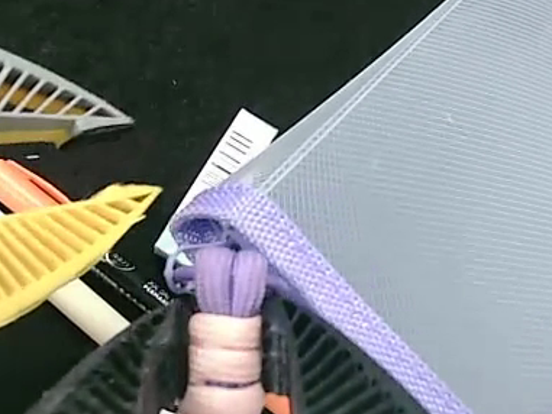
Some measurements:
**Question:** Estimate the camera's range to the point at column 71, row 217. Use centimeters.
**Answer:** 13.8 centimeters

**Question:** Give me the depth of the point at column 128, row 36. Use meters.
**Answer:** 0.272 meters

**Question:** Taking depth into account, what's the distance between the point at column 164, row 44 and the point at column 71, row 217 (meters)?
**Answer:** 0.151 meters

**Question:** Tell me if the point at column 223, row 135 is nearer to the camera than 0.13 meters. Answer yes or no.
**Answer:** No

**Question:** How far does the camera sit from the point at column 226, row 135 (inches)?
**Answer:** 10.0 inches

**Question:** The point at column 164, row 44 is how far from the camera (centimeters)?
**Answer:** 27.3 centimeters

